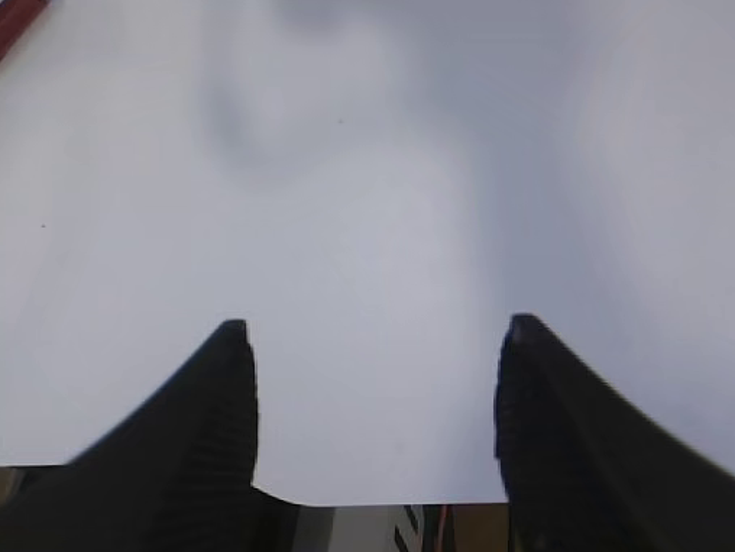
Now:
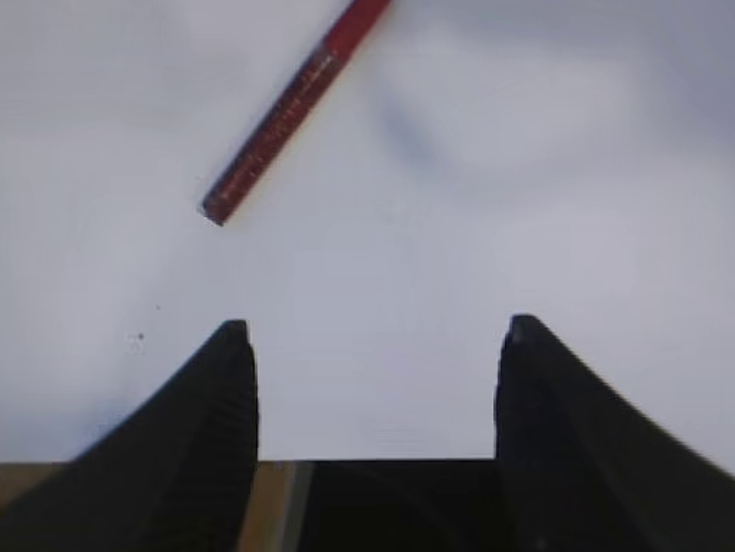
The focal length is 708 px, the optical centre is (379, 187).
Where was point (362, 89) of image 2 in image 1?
[16, 93]
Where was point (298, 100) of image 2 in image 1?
out of view
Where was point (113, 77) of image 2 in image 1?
out of view
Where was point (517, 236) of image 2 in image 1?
[175, 254]
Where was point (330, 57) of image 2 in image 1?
out of view
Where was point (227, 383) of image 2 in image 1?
on the gripper
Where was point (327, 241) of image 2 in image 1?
out of view
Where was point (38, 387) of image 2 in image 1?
out of view
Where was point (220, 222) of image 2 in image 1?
out of view
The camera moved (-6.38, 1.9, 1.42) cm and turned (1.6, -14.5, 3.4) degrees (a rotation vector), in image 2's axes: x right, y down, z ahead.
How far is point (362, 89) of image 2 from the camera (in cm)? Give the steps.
Same point in image 1: (16, 93)
Lens distortion: small
With the camera's turn undone = (16, 93) rotated by (-1.6, 14.5, -3.4) degrees = (217, 135)
Shift in x = 217 - 362 = -145 px
Pixels from centre = 217 - 379 = -162 px
Depth = (focal length · move right - pixels from centre · move ahead) / shift = (708 · (-6.38) - (-162) · 1.42) / (-145) = (-4517.04 - (-230.04)) / (-145) = -4287 / (-145) = 29.6 cm
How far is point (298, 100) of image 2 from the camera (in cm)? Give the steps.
Same point in image 1: out of view, so can't triangulate
Estimated depth ≈ 30.1 cm
